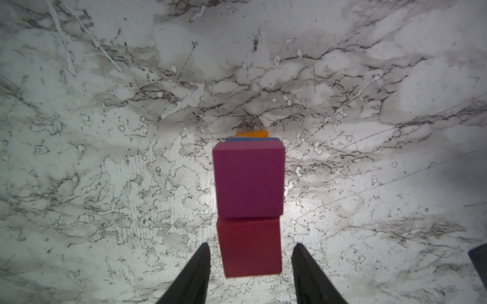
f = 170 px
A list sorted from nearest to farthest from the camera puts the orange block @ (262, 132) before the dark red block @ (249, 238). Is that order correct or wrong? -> Wrong
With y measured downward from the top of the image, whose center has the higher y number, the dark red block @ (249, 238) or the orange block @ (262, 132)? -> The dark red block
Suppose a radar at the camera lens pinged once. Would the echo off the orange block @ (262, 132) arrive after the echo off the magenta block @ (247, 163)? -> Yes
